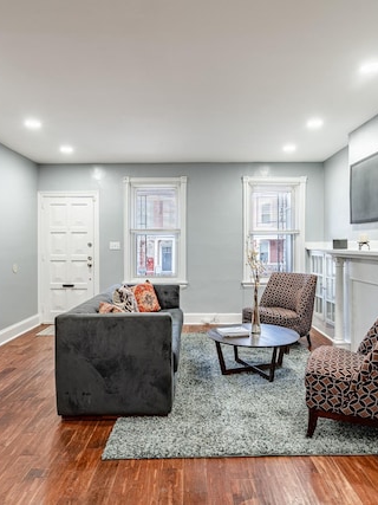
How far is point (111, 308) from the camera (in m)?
2.619
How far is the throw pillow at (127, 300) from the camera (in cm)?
315.4
